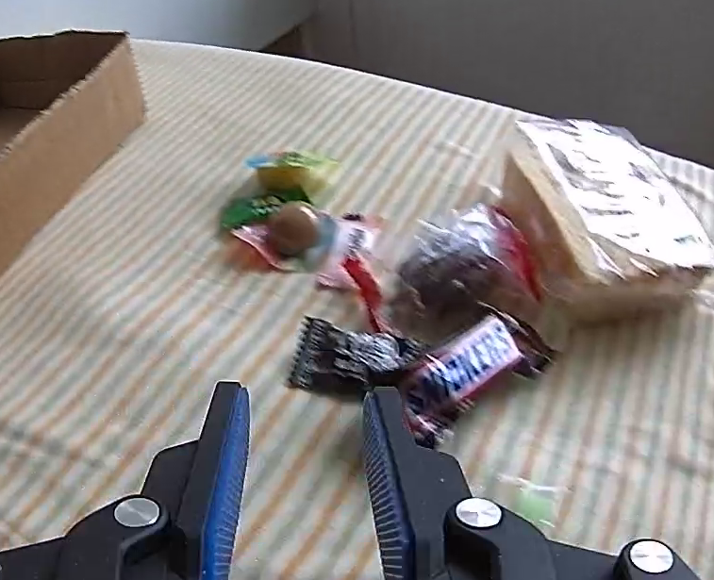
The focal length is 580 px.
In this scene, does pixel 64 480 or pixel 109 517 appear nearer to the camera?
pixel 109 517

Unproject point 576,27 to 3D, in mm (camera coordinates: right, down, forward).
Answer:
(282, -320, 638)

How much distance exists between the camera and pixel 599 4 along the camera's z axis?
23.77 inches

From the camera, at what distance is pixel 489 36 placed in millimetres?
705

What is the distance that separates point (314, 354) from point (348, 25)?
69.4cm

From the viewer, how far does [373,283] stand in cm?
25.6

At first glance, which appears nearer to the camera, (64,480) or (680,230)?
(64,480)

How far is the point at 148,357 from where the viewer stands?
23.6 centimetres

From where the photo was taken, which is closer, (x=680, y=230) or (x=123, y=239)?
(x=680, y=230)

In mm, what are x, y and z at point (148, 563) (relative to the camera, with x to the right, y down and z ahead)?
(-27, 37, 69)

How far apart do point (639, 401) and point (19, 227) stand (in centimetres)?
31.4

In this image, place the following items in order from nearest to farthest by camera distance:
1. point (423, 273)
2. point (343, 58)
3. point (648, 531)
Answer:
1. point (648, 531)
2. point (423, 273)
3. point (343, 58)

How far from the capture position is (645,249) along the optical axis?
0.751 feet

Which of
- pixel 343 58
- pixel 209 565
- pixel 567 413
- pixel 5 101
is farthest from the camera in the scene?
pixel 343 58

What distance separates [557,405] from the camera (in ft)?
0.72

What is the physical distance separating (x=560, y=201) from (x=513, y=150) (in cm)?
4.8

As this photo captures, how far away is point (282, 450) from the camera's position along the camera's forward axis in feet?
0.68

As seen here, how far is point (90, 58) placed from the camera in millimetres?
354

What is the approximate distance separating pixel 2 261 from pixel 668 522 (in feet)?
1.08

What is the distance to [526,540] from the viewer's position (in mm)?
75

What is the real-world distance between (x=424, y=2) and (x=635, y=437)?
2.201 feet

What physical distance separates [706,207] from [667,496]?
189mm

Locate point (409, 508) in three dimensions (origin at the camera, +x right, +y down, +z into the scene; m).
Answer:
(0.008, 0.033, 0.083)
